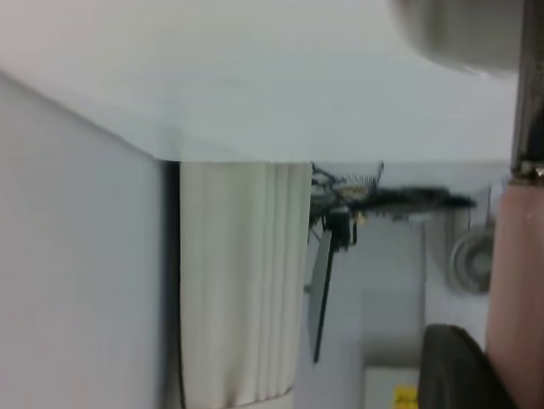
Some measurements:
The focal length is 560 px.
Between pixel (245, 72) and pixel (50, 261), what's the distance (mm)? roughly 220 millimeters
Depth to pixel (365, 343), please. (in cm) Somewhere near 346.0 centimeters.
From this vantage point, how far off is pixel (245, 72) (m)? About 0.376 meters.
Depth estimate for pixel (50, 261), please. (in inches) It's about 17.6 inches away.
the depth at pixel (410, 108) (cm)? It's 45.2 centimeters away.
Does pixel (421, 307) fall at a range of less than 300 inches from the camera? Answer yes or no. yes
